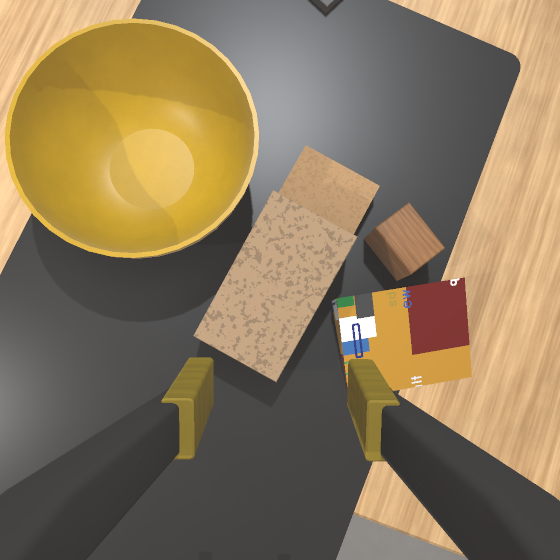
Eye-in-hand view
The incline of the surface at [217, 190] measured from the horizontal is 46 degrees.
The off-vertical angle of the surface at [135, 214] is 75 degrees.
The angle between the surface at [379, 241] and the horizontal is 89 degrees.
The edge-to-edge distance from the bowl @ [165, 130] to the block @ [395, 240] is 0.093 m.
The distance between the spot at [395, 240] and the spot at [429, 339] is 0.080 m.
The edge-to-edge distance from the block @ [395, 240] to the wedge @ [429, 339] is 0.007 m.
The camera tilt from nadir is 8 degrees.
